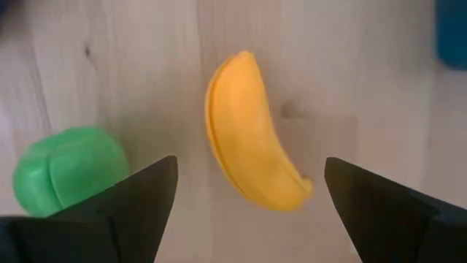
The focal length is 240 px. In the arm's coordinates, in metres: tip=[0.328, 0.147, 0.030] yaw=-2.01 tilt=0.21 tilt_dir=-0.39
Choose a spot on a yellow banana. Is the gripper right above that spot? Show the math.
Yellow banana: pixel (248, 131)
Where the gripper would land: (253, 164)
Error right in the picture ≈ -0.003 m
Error up in the picture ≈ 0.016 m
Picture right, in the arm's axes = (cos(yaw), sin(yaw)) = (cos(-2.01), sin(-2.01)) = (-0.425, -0.905)
Picture up, in the arm's axes = (-sin(yaw), cos(yaw)) = (0.905, -0.425)
Move = error right · picture right + error up · picture up = -0.003 · (-0.425, -0.905) + 0.016 · (0.905, -0.425) = (0.016, -0.004) m
New position = tip + move = (0.328, 0.147) + (0.016, -0.004) = (0.344, 0.143) m
Length of the move = √(0.016² + (-0.004)²) = 0.016 m
Lined up (within 0.02 m)? 0.016 < 0.02, so yes
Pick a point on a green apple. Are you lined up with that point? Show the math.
Green apple: pixel (69, 168)
Where the gripper would land: (253, 164)
Error right in the picture ≈ -0.085 m
Error up in the picture ≈ 0.001 m
Picture right, in the arm's axes = (cos(yaw), sin(yaw)) = (cos(-2.01), sin(-2.01)) = (-0.425, -0.905)
Picture up, in the arm's axes = (-sin(yaw), cos(yaw)) = (0.905, -0.425)
Move = error right · picture right + error up · picture up = -0.085 · (-0.425, -0.905) + 0.001 · (0.905, -0.425) = (0.037, 0.077) m
New position = tip + move = (0.328, 0.147) + (0.037, 0.077) = (0.365, 0.224) m
Length of the move = √(0.037² + 0.077²) = 0.085 m
Lined up (within 0.02 m)? 0.085 ≥ 0.02, so no
